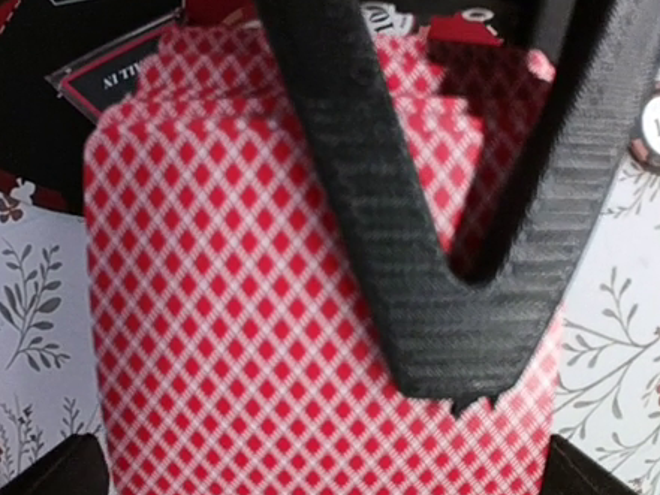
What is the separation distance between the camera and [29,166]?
20.3 cm

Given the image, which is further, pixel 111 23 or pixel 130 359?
pixel 111 23

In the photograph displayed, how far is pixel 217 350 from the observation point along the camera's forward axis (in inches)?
2.45

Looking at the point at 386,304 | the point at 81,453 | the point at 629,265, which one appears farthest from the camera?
the point at 629,265

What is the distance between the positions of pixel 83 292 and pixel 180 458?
0.164m

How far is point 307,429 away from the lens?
0.064 metres

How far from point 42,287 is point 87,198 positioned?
17.8 cm

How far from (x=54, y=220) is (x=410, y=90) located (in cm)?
19.4

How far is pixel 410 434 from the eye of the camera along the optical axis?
6.4 cm

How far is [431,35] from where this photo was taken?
0.613 feet

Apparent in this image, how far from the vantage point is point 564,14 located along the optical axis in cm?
6.9

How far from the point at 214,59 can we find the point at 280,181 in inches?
0.90

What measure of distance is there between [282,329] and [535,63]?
5.2 cm

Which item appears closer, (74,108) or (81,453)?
(81,453)

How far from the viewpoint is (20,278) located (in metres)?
0.207

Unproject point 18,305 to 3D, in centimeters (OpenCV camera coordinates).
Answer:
(-14.5, 2.9, 20.7)

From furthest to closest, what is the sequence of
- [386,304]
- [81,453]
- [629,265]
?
[629,265], [81,453], [386,304]

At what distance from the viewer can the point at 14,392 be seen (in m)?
0.209

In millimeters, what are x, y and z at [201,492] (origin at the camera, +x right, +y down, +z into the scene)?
(-18, 35, 66)

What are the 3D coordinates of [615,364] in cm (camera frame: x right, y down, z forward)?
(12.0, 5.0, 18.8)

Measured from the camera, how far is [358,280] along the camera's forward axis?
0.055 m

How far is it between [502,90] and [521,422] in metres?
0.045

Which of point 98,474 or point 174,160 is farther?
point 98,474
